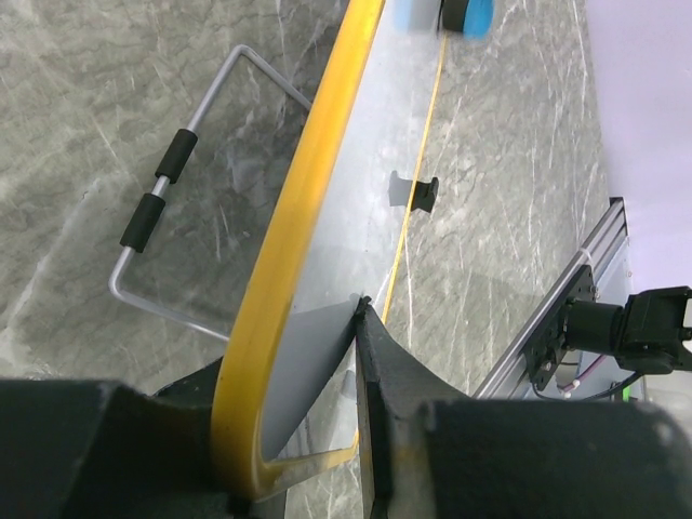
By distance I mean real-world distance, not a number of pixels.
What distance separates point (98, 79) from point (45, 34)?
24 mm

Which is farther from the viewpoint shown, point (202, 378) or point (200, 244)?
point (200, 244)

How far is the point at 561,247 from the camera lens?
1.788 ft

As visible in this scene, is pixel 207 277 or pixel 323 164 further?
pixel 207 277

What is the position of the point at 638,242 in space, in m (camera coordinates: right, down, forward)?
(0.504, -0.034, 0.718)

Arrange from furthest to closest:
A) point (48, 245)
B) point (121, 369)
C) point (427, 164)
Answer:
point (427, 164)
point (121, 369)
point (48, 245)

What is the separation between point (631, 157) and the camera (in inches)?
25.79

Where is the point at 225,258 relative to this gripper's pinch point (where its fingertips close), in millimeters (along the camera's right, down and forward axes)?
(-60, -20, 86)

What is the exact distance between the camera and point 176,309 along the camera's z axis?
219 mm

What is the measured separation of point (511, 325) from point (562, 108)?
0.283 m

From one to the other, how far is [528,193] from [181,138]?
1.278 feet

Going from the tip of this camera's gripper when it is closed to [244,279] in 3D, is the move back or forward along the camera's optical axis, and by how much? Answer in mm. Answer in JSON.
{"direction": "forward", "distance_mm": 95}

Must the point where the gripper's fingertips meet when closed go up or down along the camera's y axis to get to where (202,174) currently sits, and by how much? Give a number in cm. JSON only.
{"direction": "up", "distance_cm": 6.4}

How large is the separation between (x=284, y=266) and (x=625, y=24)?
0.720 m

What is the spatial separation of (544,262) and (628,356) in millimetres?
135

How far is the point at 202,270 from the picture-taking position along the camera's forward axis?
227mm

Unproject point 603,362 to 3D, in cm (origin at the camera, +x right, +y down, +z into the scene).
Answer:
(39.8, 15.4, 64.3)

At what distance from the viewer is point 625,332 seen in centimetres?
46.8

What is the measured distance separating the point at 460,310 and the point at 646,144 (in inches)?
18.79

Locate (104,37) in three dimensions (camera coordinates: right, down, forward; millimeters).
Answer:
(-109, -102, 190)

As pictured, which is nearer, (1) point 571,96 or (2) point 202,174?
(2) point 202,174

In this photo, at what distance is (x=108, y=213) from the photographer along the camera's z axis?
195mm

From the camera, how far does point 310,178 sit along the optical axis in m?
0.081

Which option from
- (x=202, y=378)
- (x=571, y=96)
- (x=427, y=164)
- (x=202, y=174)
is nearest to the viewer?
(x=202, y=378)

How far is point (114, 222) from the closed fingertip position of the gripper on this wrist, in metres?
0.118

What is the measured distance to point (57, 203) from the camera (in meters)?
0.182

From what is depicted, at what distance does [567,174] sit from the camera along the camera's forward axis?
1.782ft
